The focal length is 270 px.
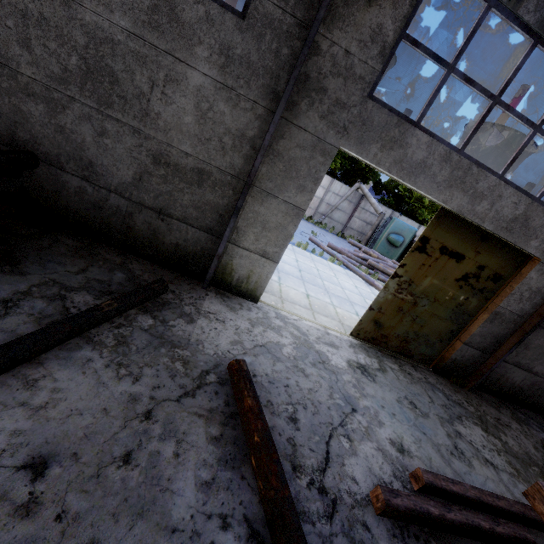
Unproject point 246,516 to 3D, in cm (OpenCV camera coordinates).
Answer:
(-27, 253, 282)

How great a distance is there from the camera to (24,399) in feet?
9.27

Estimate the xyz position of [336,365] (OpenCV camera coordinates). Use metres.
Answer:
(1.40, 2.04, 5.92)

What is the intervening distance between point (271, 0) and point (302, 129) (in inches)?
75.6

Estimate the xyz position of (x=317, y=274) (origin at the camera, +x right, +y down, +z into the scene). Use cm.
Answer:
(188, 9, 1123)

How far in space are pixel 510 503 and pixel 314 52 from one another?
807cm

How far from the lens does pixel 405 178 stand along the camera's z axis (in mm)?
5559

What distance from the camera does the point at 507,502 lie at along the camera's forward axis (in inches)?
171

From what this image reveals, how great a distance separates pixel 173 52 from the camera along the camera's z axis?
4.58m

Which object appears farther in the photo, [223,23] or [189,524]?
[223,23]

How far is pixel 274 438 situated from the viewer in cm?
374

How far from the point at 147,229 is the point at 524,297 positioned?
9208 millimetres

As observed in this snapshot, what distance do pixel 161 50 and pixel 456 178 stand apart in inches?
236

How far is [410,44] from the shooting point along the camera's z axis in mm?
4711

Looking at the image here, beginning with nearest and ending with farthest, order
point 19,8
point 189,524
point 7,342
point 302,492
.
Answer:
point 189,524, point 7,342, point 302,492, point 19,8

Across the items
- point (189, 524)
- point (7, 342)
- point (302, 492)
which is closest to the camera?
point (189, 524)

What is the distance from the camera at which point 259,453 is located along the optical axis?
10.4 feet

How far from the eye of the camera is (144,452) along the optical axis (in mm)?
2898

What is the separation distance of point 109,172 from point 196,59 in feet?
8.58

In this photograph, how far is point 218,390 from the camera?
4.00 metres

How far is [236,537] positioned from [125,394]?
76.2 inches

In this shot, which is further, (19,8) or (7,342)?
(19,8)

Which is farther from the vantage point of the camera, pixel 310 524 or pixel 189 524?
pixel 310 524
